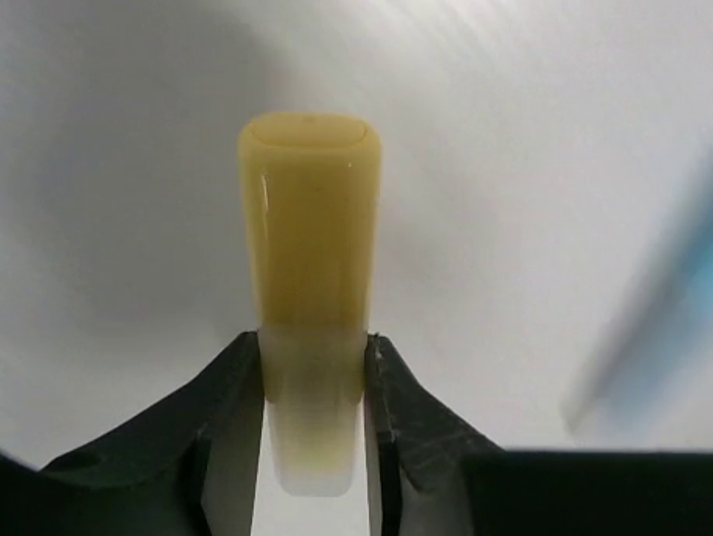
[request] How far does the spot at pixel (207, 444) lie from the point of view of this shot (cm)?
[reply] 8.1 cm
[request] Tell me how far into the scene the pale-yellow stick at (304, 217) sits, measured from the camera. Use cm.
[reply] 10.7 cm
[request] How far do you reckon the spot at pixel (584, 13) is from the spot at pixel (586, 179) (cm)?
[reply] 4.4 cm
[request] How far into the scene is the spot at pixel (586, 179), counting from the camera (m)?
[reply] 0.162 m
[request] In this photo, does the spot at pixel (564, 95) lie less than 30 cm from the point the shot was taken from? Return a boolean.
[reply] true
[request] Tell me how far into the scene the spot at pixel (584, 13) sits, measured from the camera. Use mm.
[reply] 135 mm
